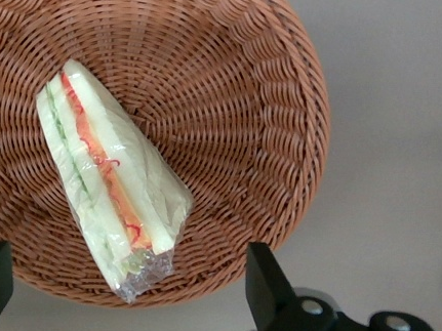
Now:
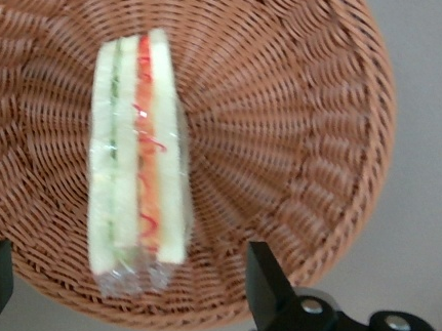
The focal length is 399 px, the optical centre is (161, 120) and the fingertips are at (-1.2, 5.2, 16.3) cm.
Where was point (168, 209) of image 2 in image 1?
[144, 210]
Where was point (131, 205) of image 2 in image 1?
[115, 223]
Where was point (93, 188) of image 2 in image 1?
[80, 220]
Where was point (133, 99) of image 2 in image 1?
[77, 134]
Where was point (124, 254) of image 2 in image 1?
[127, 263]
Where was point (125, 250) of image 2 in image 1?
[126, 259]
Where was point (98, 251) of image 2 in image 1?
[107, 270]
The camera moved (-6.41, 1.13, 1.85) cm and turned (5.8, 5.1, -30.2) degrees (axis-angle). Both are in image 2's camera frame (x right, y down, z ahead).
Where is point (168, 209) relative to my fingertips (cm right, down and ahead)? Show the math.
Same point in image 1: (144, 210)
Lens distortion: small
With the camera's turn undone = (144, 210) rotated by (-5.8, -5.1, 30.2) degrees = (53, 222)
Disparity in x = 53 - 168 = -115 px
Pixels from centre = 53 - 161 = -108 px
Depth = (focal length · move right - pixels from centre · move ahead) / disparity = (399 · (-6.41) - (-108) · 1.85) / (-115) = (-2557.59 - (-199.8)) / (-115) = -2357.79 / (-115) = 20.5 cm
Right of the camera = (x - centre x) · depth / focal length = (168 - 161) · 20.5 / 399 = 0.4 cm
Down from the camera = (y - centre y) · depth / focal length = (209 - 120) · 20.5 / 399 = 4.6 cm
Offset = (right, down, depth) - fingertips = (0.4, 4.6, 20.5) - (-1.2, 5.2, 16.3) = (1.6, -0.6, 4.2) cm
Would the fingertips close on that exact spot? no
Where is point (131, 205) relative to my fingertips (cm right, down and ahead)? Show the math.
Same point in image 1: (115, 223)
Lens distortion: small
With the camera's turn undone = (115, 223) rotated by (-5.8, -5.1, 30.2) degrees = (19, 219)
Disparity in x = 19 - 131 = -112 px
Pixels from centre = 19 - 161 = -142 px
Depth = (focal length · move right - pixels from centre · move ahead) / disparity = (399 · (-6.41) - (-142) · 1.85) / (-112) = (-2557.59 - (-262.7)) / (-112) = -2294.89 / (-112) = 20.5 cm
Right of the camera = (x - centre x) · depth / focal length = (131 - 161) · 20.5 / 399 = -1.5 cm
Down from the camera = (y - centre y) · depth / focal length = (205 - 120) · 20.5 / 399 = 4.4 cm
Offset = (right, down, depth) - fingertips = (-1.5, 4.4, 20.5) - (-1.2, 5.2, 16.3) = (-0.3, -0.8, 4.2) cm
Would the fingertips close on that exact spot? no
